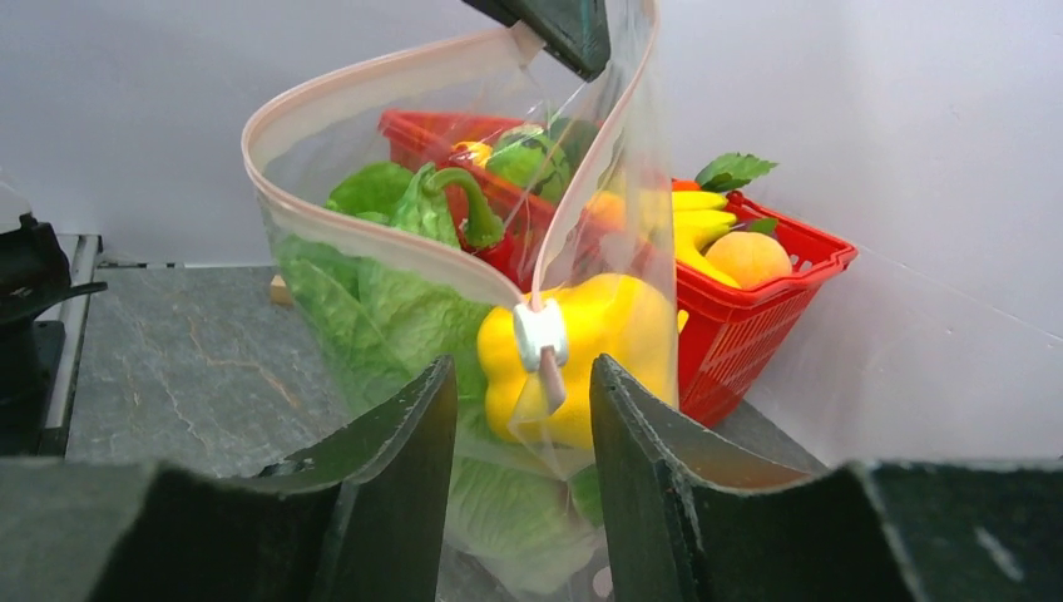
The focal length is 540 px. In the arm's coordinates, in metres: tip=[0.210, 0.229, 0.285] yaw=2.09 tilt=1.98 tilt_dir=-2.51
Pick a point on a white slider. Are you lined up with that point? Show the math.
White slider: pixel (542, 335)
Spot straight below the gripper: below the image
Error right in the image ≈ 0.000 m
Error up in the image ≈ -0.016 m (as if seen from straight overhead; perspective puts the point's pixel above the landing spot)
Image right, in the arm's axes = (cos(yaw), sin(yaw)) = (cos(2.09), sin(2.09)) = (-0.496, 0.868)
Image up, in the arm's axes = (-sin(yaw), cos(yaw)) = (-0.868, -0.496)
Move = error right × image right + error up × image up = 0.000 × (-0.496, 0.868) + (-0.016) × (-0.868, -0.496) = (0.014, 0.008) m
New position = tip + move = (0.210, 0.229) + (0.014, 0.008) = (0.224, 0.237) m
Length of the move = √(0.014² + 0.008²) = 0.016 m
Lined up (within 0.02 m)? 0.016 < 0.02, so yes
